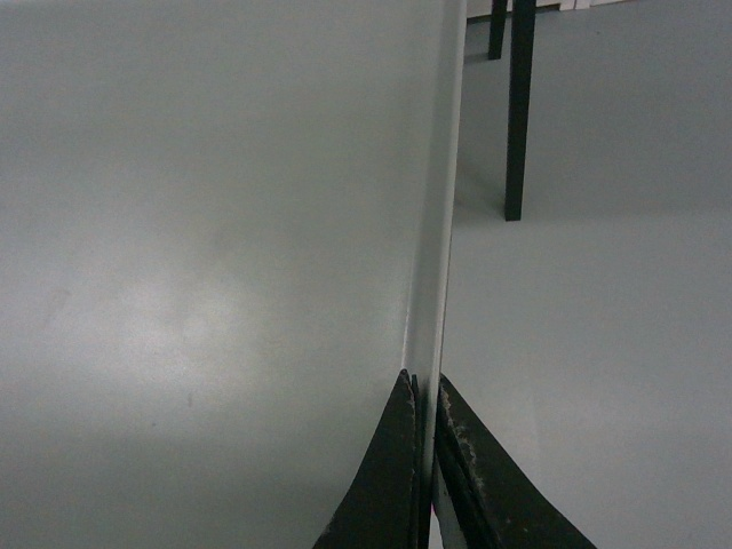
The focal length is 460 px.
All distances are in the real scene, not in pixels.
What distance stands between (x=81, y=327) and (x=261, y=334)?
0.171 ft

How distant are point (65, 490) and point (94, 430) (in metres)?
0.015

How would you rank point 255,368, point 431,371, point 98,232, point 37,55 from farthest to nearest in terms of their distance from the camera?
1. point 37,55
2. point 98,232
3. point 255,368
4. point 431,371

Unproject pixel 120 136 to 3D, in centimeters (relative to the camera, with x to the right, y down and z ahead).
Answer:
(-8.4, -4.9, 15.1)

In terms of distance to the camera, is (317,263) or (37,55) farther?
(37,55)

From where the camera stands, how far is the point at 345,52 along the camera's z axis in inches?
5.93

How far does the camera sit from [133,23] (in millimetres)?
172

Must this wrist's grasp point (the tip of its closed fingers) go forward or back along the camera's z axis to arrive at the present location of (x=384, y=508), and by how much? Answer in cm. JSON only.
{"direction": "back", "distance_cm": 3.7}

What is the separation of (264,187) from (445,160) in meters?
0.053

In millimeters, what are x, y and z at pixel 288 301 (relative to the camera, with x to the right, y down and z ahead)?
(-22, 5, 119)

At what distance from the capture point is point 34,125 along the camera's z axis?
161 mm

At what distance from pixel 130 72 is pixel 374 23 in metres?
0.089

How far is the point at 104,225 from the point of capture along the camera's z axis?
5.39 inches

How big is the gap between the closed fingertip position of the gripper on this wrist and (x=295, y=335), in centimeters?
3.3

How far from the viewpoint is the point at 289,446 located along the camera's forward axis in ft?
0.346

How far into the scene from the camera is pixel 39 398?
0.120m

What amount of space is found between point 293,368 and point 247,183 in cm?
5.9

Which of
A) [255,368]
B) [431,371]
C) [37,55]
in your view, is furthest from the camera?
[37,55]

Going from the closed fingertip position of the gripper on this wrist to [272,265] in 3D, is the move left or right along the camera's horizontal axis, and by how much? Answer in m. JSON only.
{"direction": "left", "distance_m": 0.036}

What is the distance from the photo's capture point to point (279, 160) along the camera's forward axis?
0.138m

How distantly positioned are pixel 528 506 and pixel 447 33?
0.141 m

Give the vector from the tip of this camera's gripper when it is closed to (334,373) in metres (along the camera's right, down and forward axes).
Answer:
(-0.018, -0.001, 0.009)

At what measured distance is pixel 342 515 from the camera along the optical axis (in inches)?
2.48

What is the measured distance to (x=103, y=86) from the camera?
0.163 meters

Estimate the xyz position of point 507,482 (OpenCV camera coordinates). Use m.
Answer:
(0.020, 0.030, 0.069)

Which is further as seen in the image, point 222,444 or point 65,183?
point 65,183
